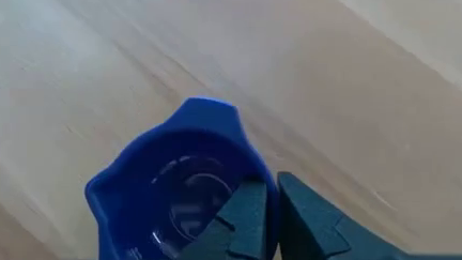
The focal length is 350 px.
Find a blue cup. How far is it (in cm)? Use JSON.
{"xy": [157, 196], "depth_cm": 11.8}
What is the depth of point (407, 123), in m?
0.117
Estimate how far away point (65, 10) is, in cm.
14.7
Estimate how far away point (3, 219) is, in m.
0.135
